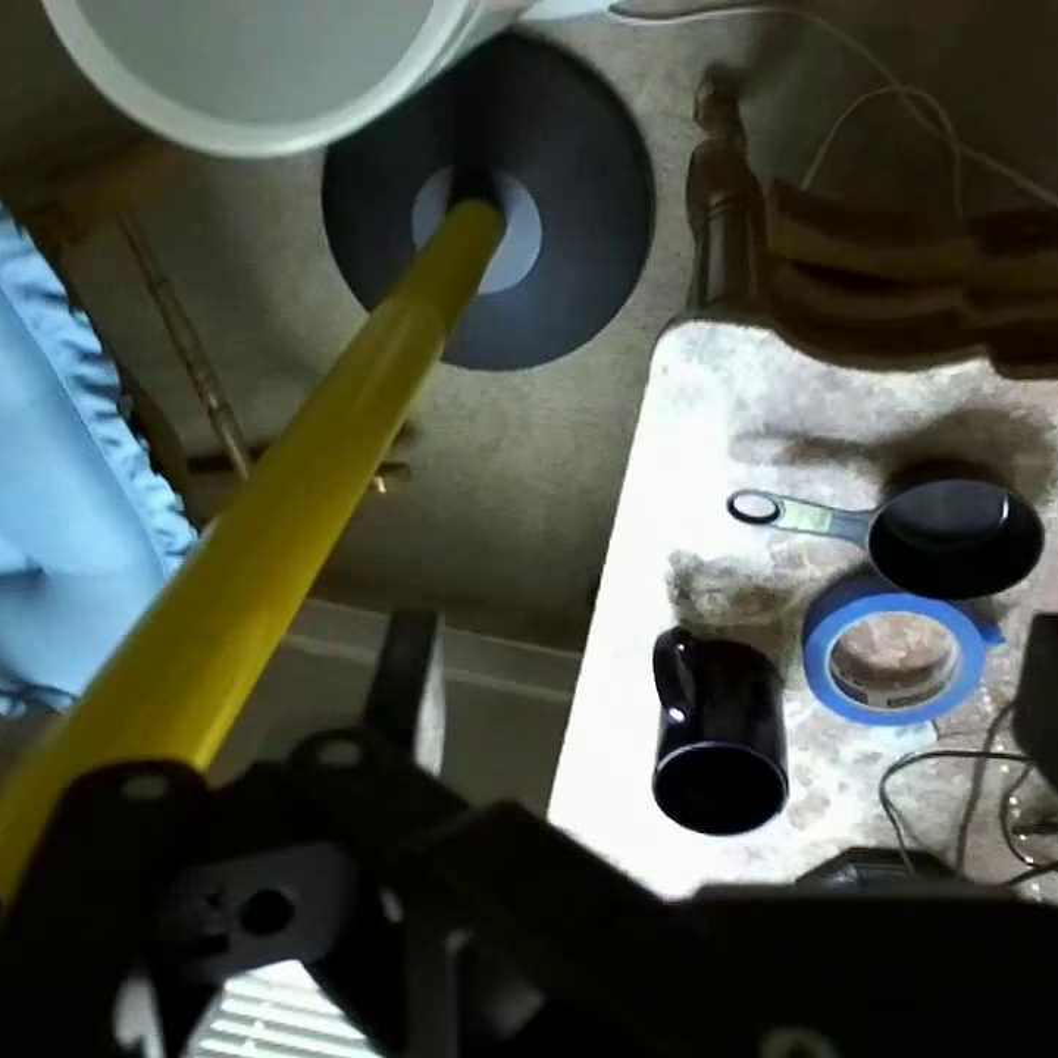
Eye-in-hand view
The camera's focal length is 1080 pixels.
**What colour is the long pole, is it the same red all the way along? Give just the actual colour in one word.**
Yellow

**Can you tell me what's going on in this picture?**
A dark gripper and a long yellow pole are seen in a dim room, beside a brightly lit countertop holding a black mug, a roll of blue tape, a dark scoop-like cup with a handle and some cables.

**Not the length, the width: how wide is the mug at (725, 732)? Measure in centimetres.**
approx. 7.6 cm

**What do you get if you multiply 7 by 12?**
Multiplying 7 by 12 gives 84.

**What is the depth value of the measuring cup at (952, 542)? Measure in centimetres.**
approx. 62.8 cm

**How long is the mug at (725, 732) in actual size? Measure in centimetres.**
approx. 12.3 cm

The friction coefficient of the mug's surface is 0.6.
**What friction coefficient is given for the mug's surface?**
The mug's surface has a friction coefficient of 0.6.

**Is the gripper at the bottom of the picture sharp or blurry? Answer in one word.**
Blurry

